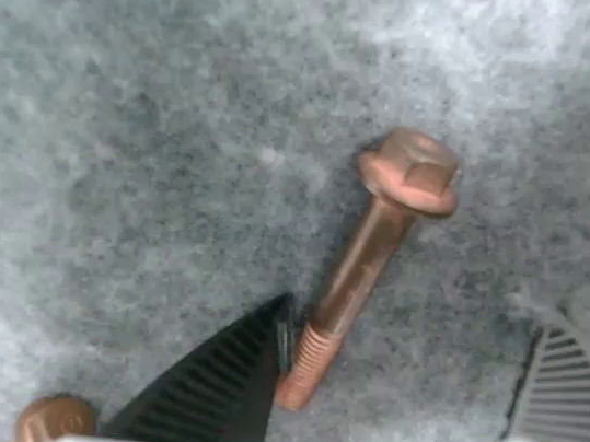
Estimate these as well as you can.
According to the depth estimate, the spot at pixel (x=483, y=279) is 115 millimeters from the camera.
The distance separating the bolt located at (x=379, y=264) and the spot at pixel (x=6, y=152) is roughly 85 millimeters.
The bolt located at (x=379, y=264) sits 107 millimeters from the camera.
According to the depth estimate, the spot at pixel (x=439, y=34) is 93 millimeters from the camera.
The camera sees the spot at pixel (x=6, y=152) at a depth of 111 millimeters.
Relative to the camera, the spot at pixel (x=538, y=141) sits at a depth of 100 millimeters.
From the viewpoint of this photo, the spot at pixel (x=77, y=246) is 120 millimeters away.
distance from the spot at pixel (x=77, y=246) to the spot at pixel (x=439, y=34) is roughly 93 millimeters
